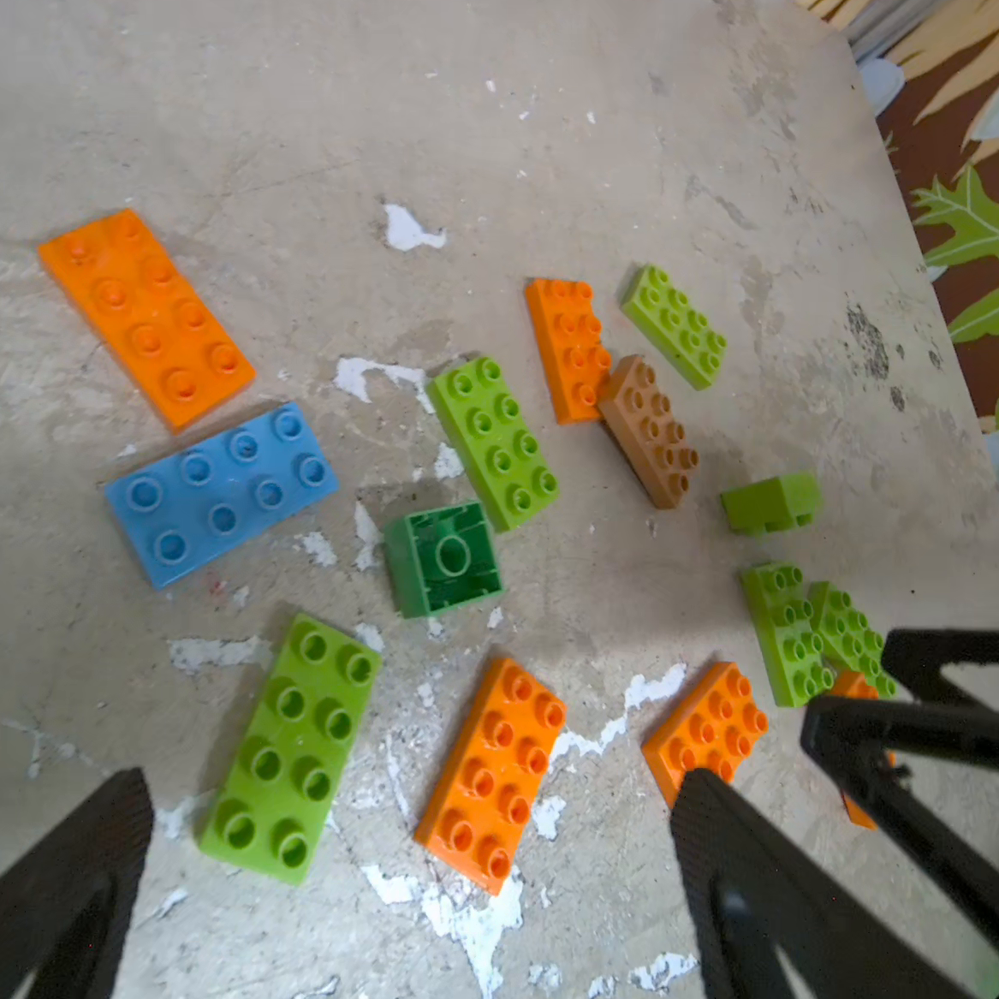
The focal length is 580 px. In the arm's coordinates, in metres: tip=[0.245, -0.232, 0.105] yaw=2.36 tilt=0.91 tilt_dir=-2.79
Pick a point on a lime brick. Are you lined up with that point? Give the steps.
Lime brick: at (289, 746)
Where the gripper would land if lowered straight down: (282, 755)
Offset right in the image ~ 0.002 m
Offset up in the image ~ 0.002 m
Image right, in the arm's axes = (cos(yaw), sin(yaw)) = (cos(2.36), sin(2.36)) = (-0.710, 0.704)
Image up, in the arm's axes = (-sin(yaw), cos(yaw)) = (-0.704, -0.710)
Move = offset right * image right + offset up * image up = 0.002 * (-0.710, 0.704) + 0.002 * (-0.704, -0.710) = (-0.003, 0.000) m
Goal = tip + move = (0.245, -0.232) + (-0.003, 0.000) = (0.242, -0.232) m
Length of the move = sqrt((-0.003)**2 + 0.000**2) = 0.003 m
Lined up (within 0.02 m)? 0.003 < 0.02, so yes
